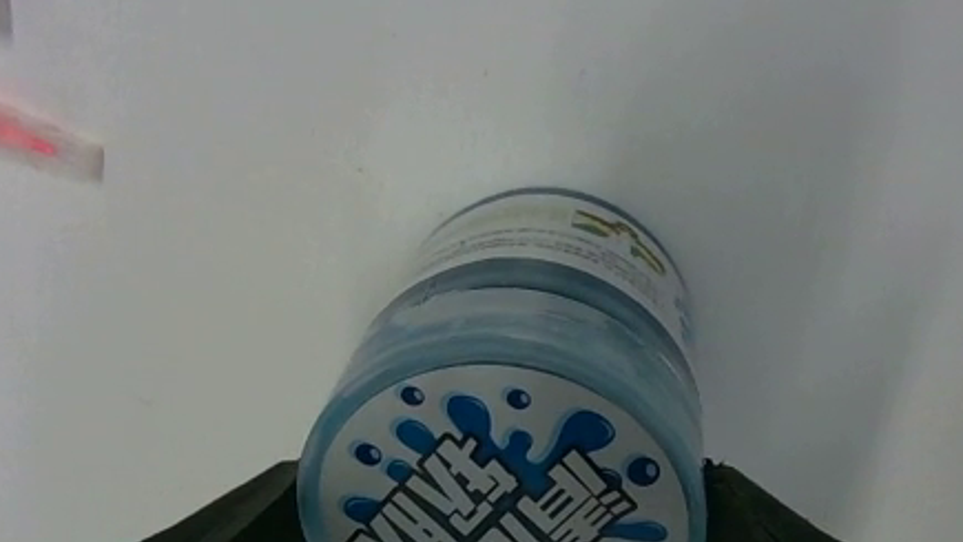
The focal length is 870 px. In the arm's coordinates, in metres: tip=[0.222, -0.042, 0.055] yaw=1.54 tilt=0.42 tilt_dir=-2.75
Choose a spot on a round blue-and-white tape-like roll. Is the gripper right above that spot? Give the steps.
Round blue-and-white tape-like roll: at (501, 512)
Where the gripper would land: (500, 486)
Gap right in the image ≈ 0.004 m
Gap up in the image ≈ 0.008 m (measured parallel to the ground, though from here the point appears below the landing spot)
Image right, in the arm's axes = (cos(yaw), sin(yaw)) = (cos(1.54), sin(1.54)) = (0.031, 1.000)
Image up, in the arm's axes = (-sin(yaw), cos(yaw)) = (-1.000, 0.031)
Move = gap right × image right + gap up × image up = 0.004 × (0.031, 1.000) + 0.008 × (-1.000, 0.031) = (-0.008, 0.004) m
Target = tip + move = (0.222, -0.042) + (-0.008, 0.004) = (0.214, -0.038) m
Distance to move = √((-0.008)² + 0.004²) = 0.009 m
Lined up (within 0.02 m)? 0.009 < 0.02, so yes
